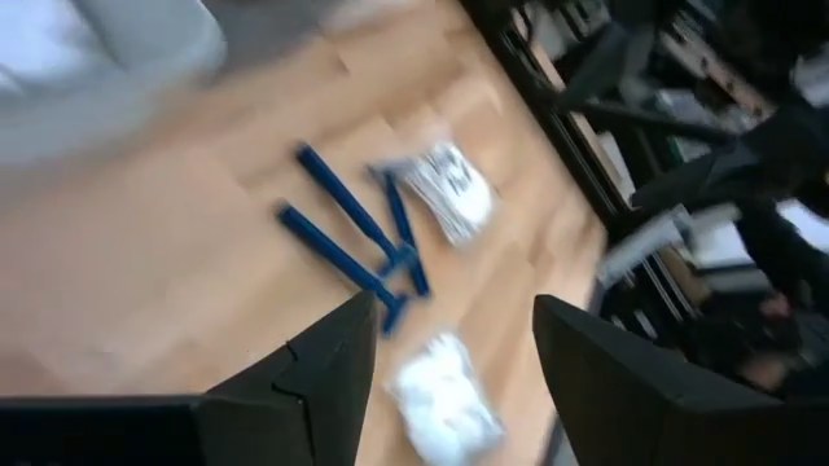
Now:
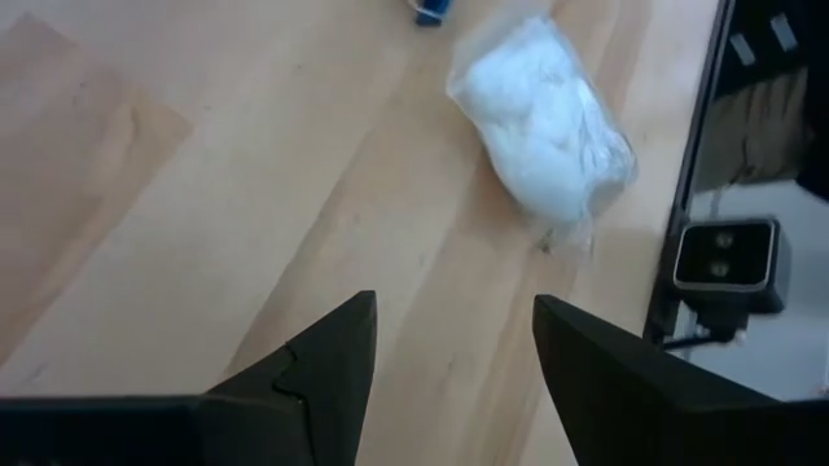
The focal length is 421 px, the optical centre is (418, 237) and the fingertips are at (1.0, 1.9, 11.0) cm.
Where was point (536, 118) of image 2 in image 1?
[435, 405]
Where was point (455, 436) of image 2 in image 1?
out of view
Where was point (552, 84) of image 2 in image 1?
[447, 381]
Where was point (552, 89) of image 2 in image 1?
[447, 384]
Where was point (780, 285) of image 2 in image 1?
out of view
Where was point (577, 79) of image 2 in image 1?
[464, 379]
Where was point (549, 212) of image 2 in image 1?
[438, 464]
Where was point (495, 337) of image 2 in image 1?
out of view
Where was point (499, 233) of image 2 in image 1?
out of view
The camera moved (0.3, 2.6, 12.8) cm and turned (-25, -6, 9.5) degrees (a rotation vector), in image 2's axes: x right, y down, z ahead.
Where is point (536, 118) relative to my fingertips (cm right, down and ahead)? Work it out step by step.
Match in image 1: (435, 405)
Lens distortion: small
With the camera's turn undone = (435, 405) rotated by (25, 6, -9.5) degrees = (489, 206)
Parallax in y = 206 - 118 = 88 px
Pixels from centre = 206 - 237 = -31 px
Depth = (focal length * move down - pixels from centre * move ahead) / parallax = (421 * 2.6 - (-31) * 12.8) / 88 = (1094.6 - (-396.8)) / 88 = 1491.4 / 88 = 16.9 cm
Right of the camera = (x - centre x) * depth / focal length = (536 - 418) * 16.9 / 421 = 4.7 cm
Down from the camera = (y - centre y) * depth / focal length = (118 - 237) * 16.9 / 421 = -4.8 cm
Offset = (right, down, depth) - fingertips = (4.7, -4.8, 16.9) - (1.0, 1.9, 11.0) = (3.7, -6.7, 5.9) cm
Between the fingers? no
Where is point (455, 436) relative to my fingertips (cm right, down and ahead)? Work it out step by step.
Match in image 1: out of view, so can't triangulate
Estimated depth ~ 15.7 cm
Right of the camera = (x - centre x) * depth / focal length = (455 - 418) * 15.7 / 421 = 1.4 cm
Down from the camera = (y - centre y) * depth / focal length = (436 - 237) * 15.7 / 421 = 7.4 cm
Offset = (right, down, depth) - fingertips = (1.4, 7.4, 15.7) - (1.0, 1.9, 11.0) = (0.4, 5.5, 4.7) cm
Between the fingers? no
